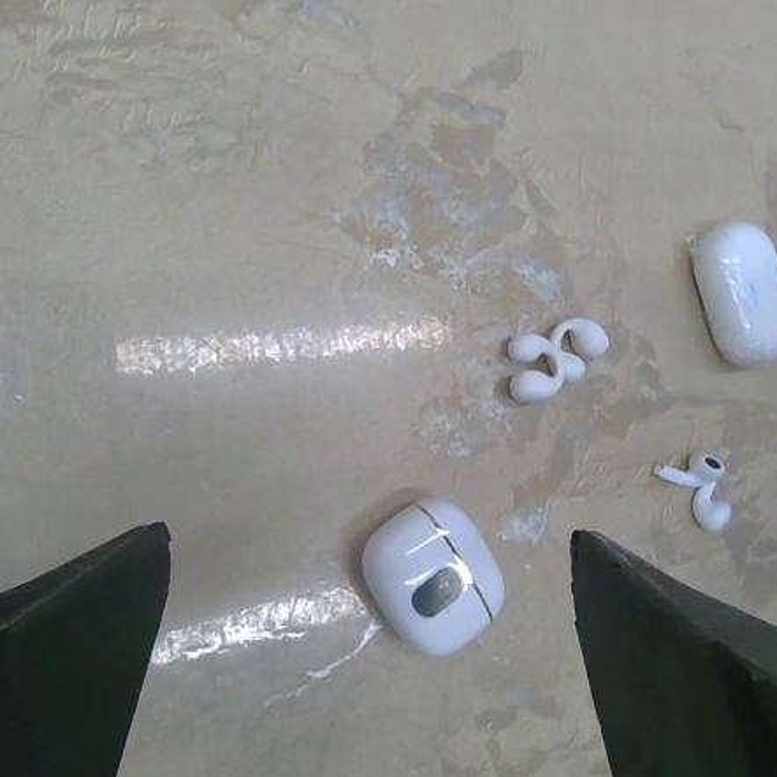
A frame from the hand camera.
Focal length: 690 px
The charging case width? No need to be exact. Write numbers in words.
four centimetres
